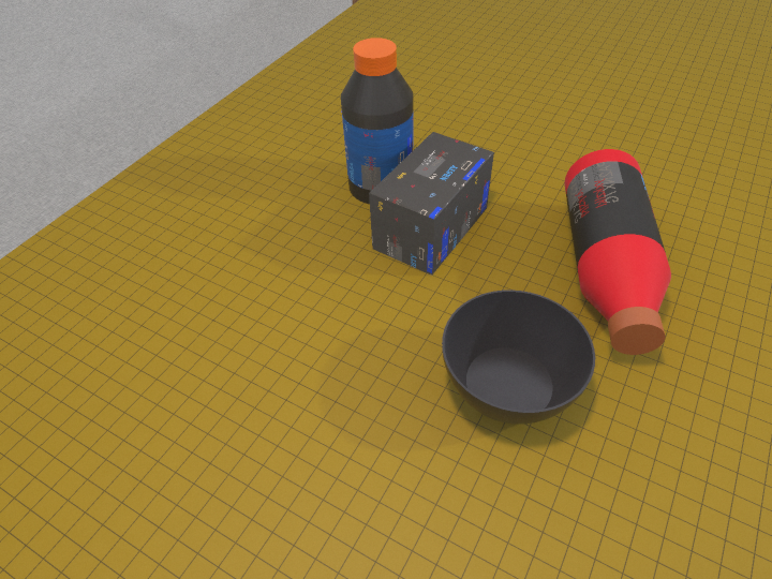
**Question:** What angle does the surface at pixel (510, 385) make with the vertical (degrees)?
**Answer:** roughly 90 deg

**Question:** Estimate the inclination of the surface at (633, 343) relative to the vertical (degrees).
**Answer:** roughly 0 deg

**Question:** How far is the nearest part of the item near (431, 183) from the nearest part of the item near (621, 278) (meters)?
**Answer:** roughly 0.057 m

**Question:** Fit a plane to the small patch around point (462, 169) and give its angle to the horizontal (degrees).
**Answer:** roughly 0 deg

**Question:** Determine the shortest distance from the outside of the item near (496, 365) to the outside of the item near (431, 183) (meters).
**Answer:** roughly 0.059 m

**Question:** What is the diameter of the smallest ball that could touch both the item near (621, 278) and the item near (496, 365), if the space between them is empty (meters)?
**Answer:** roughly 0.019 m

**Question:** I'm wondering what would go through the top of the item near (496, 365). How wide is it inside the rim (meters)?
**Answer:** roughly 0.082 m

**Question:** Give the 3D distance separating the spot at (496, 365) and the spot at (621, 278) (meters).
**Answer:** roughly 0.092 m

